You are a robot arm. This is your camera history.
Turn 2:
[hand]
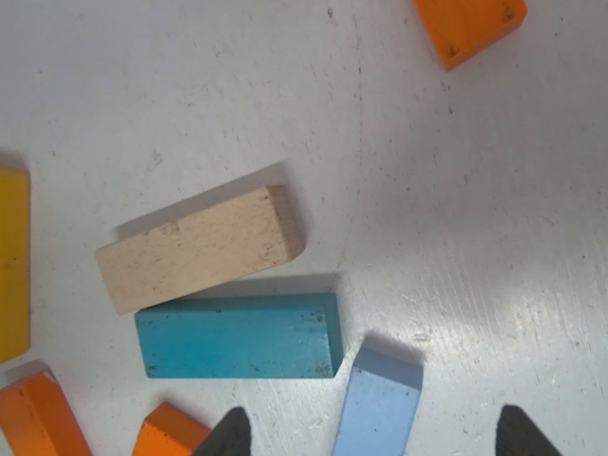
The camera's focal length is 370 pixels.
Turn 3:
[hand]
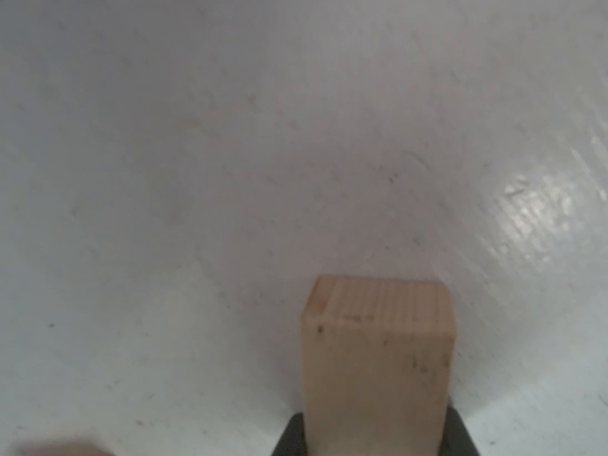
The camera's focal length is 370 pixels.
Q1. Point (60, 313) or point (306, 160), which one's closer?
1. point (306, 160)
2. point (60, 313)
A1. 1.

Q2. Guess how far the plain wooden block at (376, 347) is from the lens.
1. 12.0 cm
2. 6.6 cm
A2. 2.

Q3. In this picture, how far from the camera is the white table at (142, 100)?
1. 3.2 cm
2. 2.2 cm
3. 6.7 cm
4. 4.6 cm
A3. 3.

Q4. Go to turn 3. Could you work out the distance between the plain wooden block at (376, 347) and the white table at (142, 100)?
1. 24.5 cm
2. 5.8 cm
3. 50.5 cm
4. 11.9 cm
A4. 2.

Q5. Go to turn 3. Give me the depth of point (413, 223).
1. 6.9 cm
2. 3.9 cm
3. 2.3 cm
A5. 1.

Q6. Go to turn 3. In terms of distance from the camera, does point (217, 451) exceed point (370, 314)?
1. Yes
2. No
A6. 1.

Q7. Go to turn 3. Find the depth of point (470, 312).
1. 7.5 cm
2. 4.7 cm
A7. 1.

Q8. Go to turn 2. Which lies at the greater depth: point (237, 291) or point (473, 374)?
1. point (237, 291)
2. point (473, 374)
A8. 1.

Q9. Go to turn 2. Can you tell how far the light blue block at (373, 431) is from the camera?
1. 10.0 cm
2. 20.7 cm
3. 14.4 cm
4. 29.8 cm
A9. 3.

